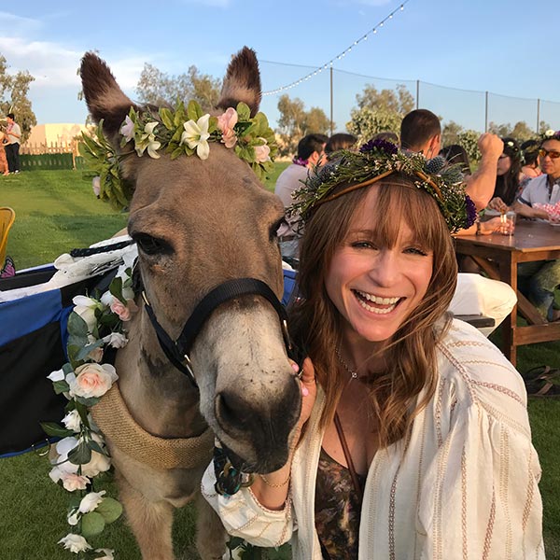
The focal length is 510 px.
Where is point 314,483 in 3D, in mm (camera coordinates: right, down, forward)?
(117, 699, 1748)

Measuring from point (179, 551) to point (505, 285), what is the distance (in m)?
2.86

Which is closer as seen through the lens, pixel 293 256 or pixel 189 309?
pixel 189 309

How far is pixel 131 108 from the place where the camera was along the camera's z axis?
6.86 ft

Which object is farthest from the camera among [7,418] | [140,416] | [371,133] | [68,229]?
[371,133]

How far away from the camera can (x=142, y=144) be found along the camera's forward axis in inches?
77.4

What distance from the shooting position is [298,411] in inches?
52.4

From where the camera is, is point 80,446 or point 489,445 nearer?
point 489,445

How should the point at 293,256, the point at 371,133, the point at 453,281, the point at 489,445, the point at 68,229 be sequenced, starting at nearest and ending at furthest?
the point at 489,445
the point at 453,281
the point at 293,256
the point at 68,229
the point at 371,133

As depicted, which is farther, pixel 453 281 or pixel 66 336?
pixel 66 336

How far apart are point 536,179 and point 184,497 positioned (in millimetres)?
6377

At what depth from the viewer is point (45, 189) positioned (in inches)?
839

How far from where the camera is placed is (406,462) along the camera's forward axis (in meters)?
1.63

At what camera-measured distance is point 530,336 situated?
4992mm

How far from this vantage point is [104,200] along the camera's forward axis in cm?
221

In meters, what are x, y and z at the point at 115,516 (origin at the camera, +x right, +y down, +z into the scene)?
(-0.80, 1.15, 2.46)

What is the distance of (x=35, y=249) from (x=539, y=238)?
9623 mm

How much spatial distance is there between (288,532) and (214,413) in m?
0.74

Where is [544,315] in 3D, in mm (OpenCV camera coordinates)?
(3042, 402, 5840)

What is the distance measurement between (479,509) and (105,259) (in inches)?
98.4

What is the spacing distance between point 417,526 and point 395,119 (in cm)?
3033

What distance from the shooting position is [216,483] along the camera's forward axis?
1798 mm

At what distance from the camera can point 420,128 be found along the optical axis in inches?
223
